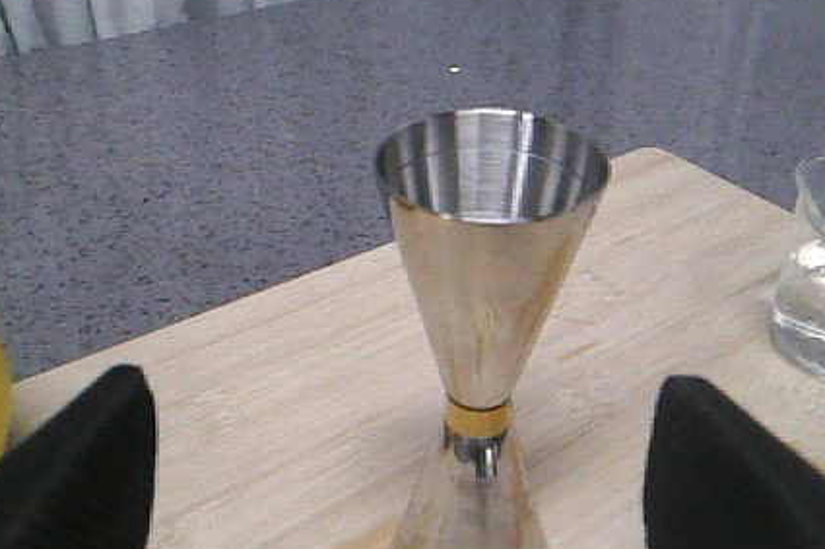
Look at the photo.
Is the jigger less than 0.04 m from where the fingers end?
No.

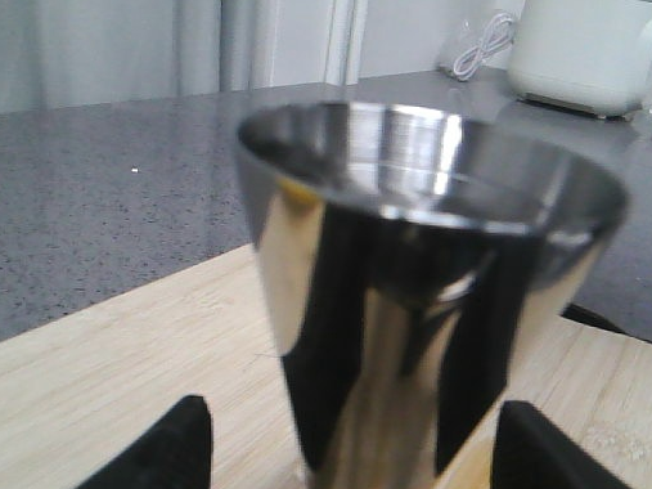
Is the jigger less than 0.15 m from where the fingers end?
Yes.

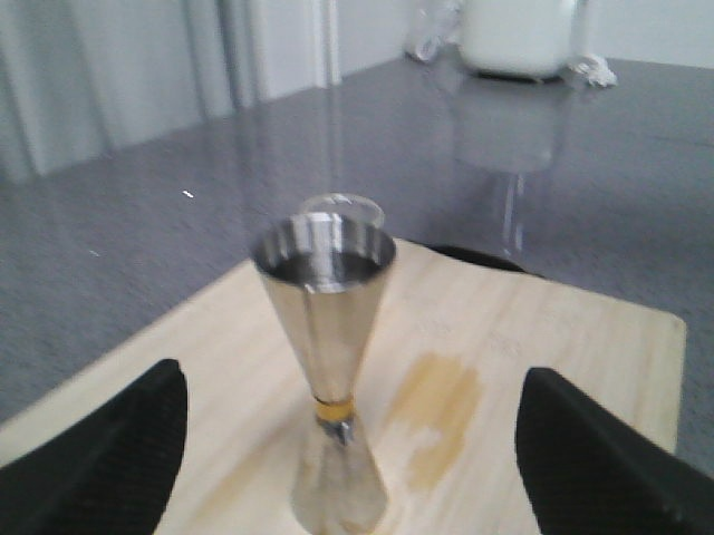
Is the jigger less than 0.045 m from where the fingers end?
No.

